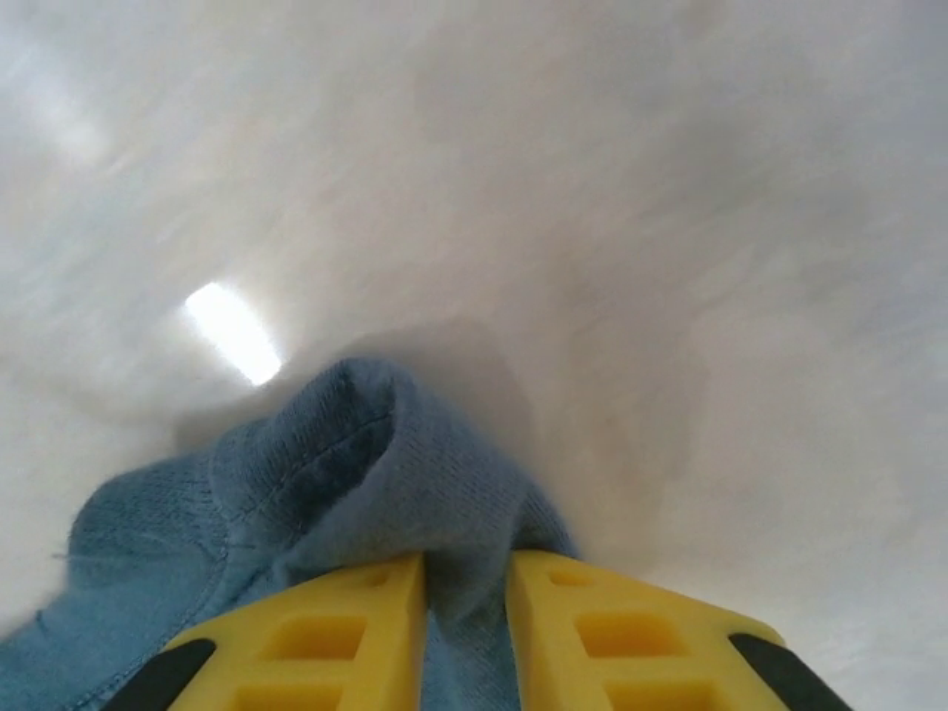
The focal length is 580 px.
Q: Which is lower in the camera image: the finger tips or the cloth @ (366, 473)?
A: The finger tips
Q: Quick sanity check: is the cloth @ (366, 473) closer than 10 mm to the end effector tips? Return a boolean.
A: False
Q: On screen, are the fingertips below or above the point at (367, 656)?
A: Above
